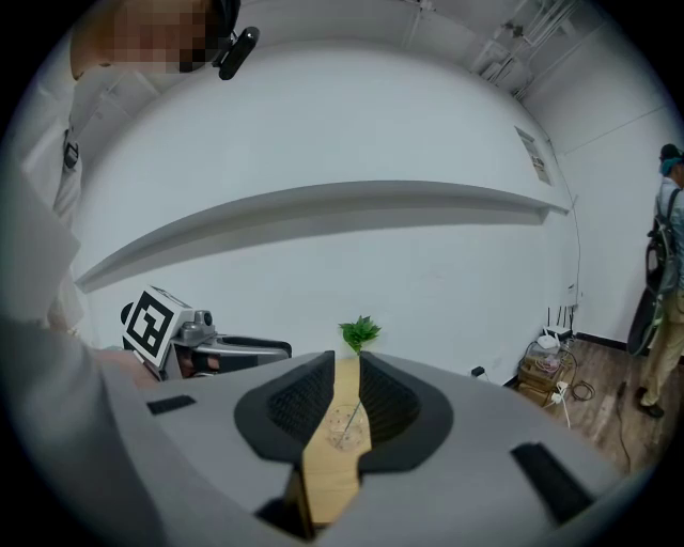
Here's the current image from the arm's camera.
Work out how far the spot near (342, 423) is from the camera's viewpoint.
It's about 32.7 cm away.
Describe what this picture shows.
A fisheye view past dark gripper jaws toward a white wall, with some green leaves and a wooden surface ahead, a marker-tagged device on the left, and a person in a cap standing at the right.
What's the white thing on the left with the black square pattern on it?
It's a fiducial marker cube attached to a hand-held gripper device.
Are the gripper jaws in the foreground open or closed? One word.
Open
